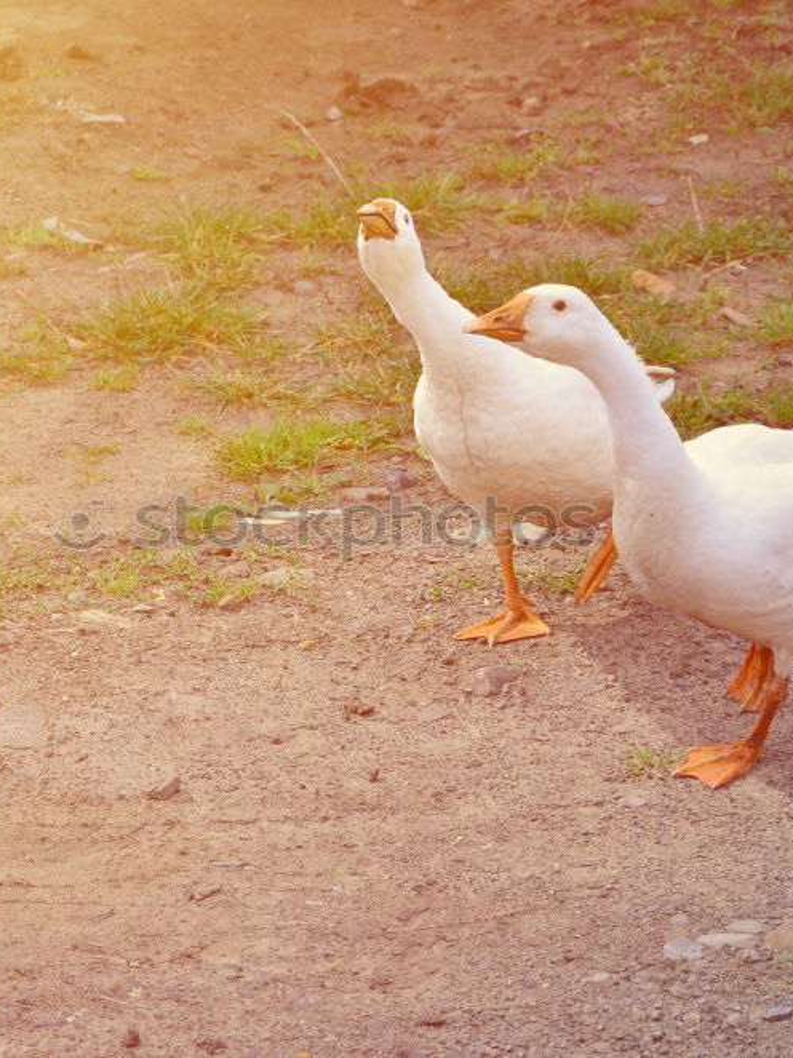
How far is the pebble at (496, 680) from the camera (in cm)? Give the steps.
Edge pixels: (466, 683), (520, 676)
Real size ≈ 18.3 cm
Apparent size = √((520 - 466)² + (683 - 676)²) = 54 px
Focal length ≈ 1500 px
Depth = focal length × real size / apparent size = 1500 × 18.3 / 54 = 508.3 cm
